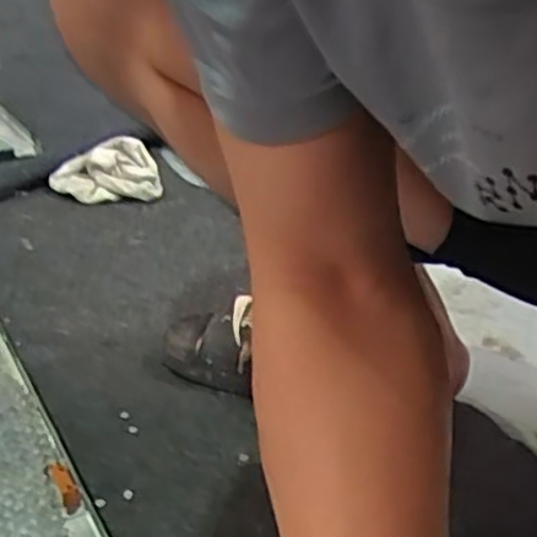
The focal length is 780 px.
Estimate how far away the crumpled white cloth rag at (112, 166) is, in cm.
107.8
